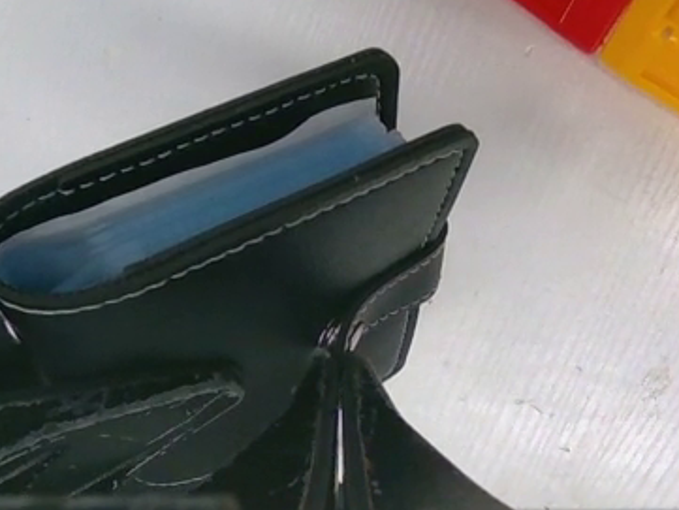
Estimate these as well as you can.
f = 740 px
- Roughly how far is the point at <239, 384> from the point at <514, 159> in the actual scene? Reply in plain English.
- The Euclidean distance from the point at <239, 384> to the point at <514, 159> measures 18.5 centimetres.
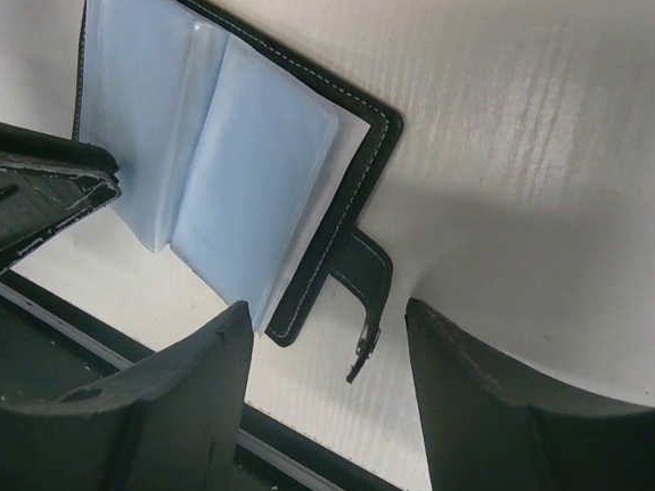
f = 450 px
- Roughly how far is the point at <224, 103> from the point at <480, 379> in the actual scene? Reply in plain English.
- The Euclidean distance from the point at <224, 103> to the point at <480, 379> measures 13.2 centimetres.
